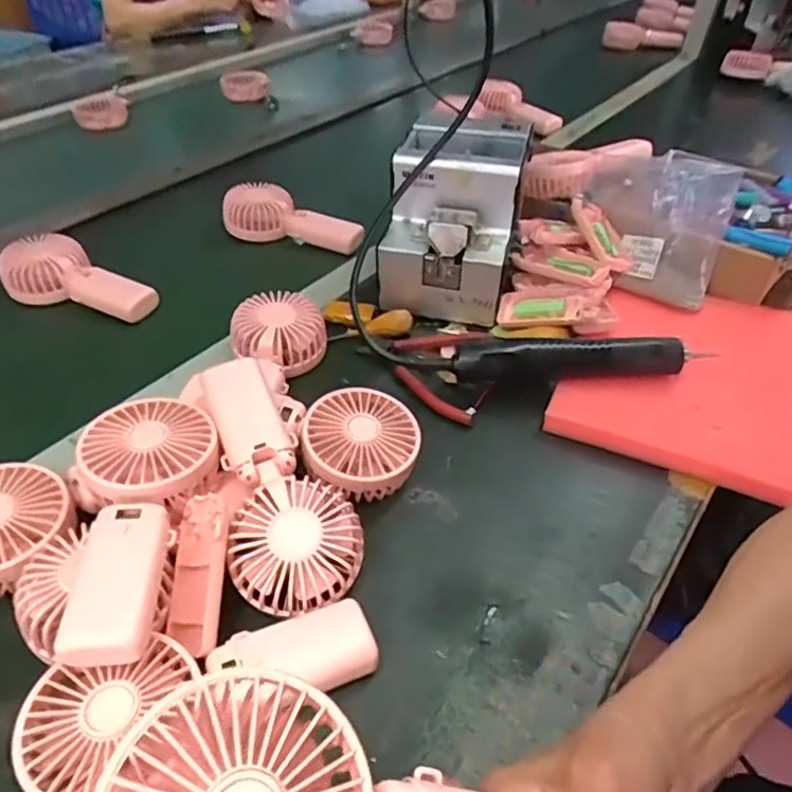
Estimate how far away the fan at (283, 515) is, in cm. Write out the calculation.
Endpoints: (251, 358), (304, 613)
Real size ≈ 18.0 cm
Size in pixels = sqrt((304 - 251)^2 + (613 - 358)^2) = 260 px
Focal length ≈ 600 px
Depth = focal length * real size / size in pixels = 600 * 18.0 / 260 = 41.5 cm
